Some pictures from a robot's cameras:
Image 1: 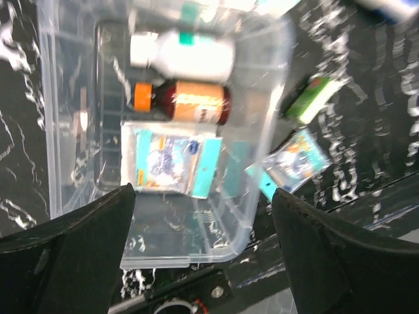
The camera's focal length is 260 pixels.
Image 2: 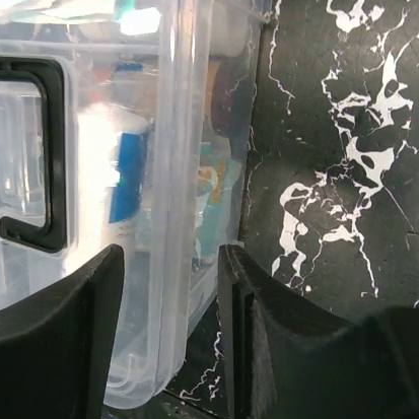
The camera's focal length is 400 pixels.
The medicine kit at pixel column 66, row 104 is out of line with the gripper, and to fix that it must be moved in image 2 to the right.
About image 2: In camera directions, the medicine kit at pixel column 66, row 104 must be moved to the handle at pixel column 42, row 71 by 8 millimetres left, 11 millimetres up and 4 millimetres back.
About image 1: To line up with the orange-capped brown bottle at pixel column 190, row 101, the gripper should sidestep left.
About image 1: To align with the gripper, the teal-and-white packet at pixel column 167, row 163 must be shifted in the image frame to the right.
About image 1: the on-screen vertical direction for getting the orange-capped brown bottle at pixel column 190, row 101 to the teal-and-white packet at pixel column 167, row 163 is down
